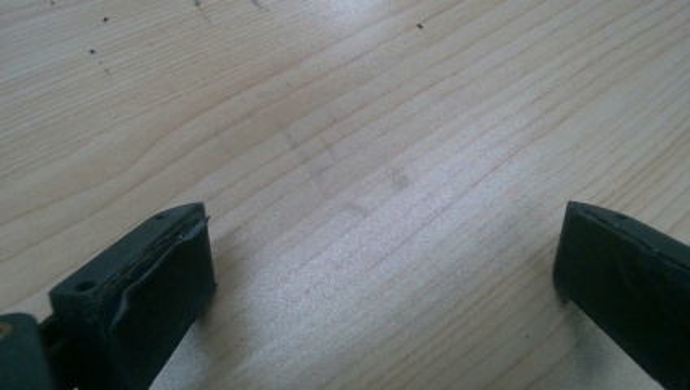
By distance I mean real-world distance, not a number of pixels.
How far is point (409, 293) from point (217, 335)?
0.053m

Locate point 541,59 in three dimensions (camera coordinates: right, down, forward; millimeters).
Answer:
(73, -51, 131)

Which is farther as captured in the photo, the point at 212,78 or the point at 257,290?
the point at 212,78

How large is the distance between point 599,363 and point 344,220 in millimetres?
76

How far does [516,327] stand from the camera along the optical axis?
0.093 meters

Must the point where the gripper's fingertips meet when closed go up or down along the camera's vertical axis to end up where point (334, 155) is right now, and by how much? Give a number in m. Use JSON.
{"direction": "up", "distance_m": 0.021}

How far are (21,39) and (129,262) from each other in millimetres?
139

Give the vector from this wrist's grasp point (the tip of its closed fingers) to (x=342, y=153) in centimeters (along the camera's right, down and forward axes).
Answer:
(-1.0, -2.1, 0.2)

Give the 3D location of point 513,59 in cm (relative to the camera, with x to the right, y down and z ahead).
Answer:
(6.3, -5.1, 13.1)

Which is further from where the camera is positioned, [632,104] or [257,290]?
[632,104]

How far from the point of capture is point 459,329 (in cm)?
9.3

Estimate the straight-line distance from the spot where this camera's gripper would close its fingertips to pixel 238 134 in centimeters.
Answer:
5.4

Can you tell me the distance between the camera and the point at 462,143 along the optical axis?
0.116 m

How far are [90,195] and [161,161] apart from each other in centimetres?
2.4

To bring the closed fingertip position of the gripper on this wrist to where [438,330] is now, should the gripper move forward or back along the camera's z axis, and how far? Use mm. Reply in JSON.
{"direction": "back", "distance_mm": 20}

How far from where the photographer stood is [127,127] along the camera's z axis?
0.121 m

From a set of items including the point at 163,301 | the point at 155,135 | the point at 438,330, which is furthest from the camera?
the point at 155,135

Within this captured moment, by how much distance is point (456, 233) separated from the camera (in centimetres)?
10.4

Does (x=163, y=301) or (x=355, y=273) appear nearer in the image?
(x=163, y=301)

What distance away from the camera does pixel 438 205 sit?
107 mm

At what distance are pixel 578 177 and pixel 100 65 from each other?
0.174 m

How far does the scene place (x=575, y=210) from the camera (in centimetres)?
7.7

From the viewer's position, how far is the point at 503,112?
12.1 cm

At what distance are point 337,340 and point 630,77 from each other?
138 millimetres

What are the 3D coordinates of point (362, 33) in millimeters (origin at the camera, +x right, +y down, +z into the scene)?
(7, -64, 138)

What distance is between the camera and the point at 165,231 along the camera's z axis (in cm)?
7.2

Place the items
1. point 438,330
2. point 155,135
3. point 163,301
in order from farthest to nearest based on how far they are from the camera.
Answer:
point 155,135 > point 438,330 > point 163,301
